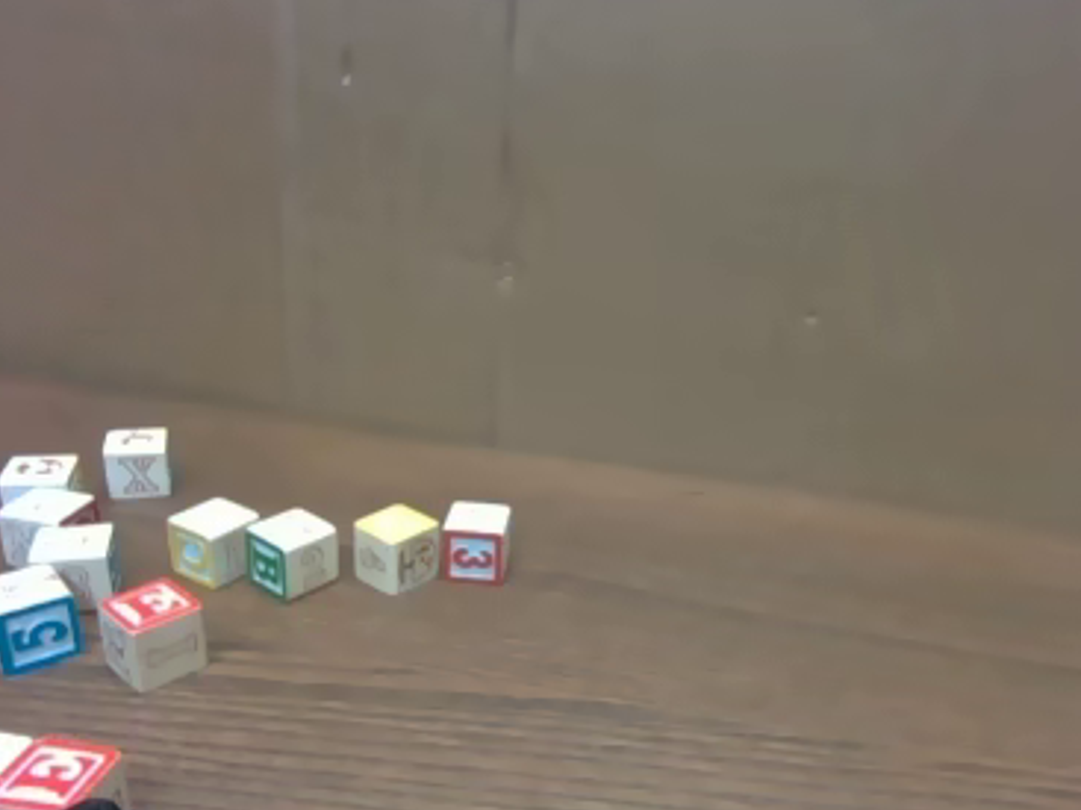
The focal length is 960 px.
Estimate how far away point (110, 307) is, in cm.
65.2
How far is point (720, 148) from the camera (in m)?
0.54
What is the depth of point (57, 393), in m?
0.65
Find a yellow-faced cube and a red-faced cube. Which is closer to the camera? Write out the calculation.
Yellow-faced cube: pixel (399, 534), depth ≈ 45.8 cm
Red-faced cube: pixel (148, 614), depth ≈ 37.9 cm
Comparison: 37.9 < 45.8
Closer: red-faced cube
